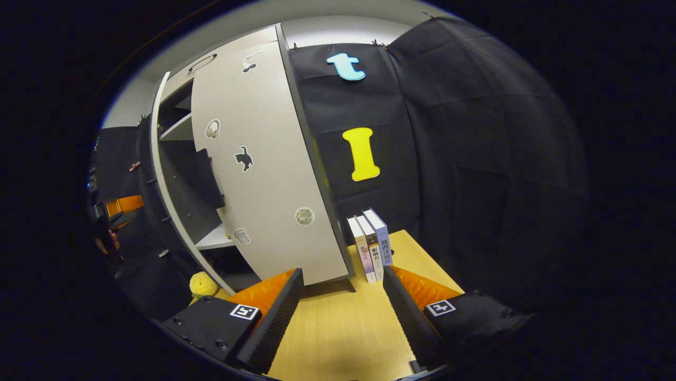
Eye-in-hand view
For point x=239, y=221 and point x=402, y=77, whose distance to the camera is larger?
point x=402, y=77

Looking at this photo, is point x=353, y=170 or the shoe cabinet at pixel x=222, y=180 farther from where the picture was taken?
point x=353, y=170

Distance of point x=459, y=221 from the lens? Roughly is fine.
29 in

Estimate the camera's range to point x=372, y=102. Roughly is fine.
31 in

Please report the distance between the lens and point x=249, y=273. Roughly is fine.
19 in

Find the depth of point x=313, y=105. Roughly is fine.
28 in

How far is point x=402, y=77 from the shoe cabinet at pixel x=222, y=180? Roughly is fine.
43 in

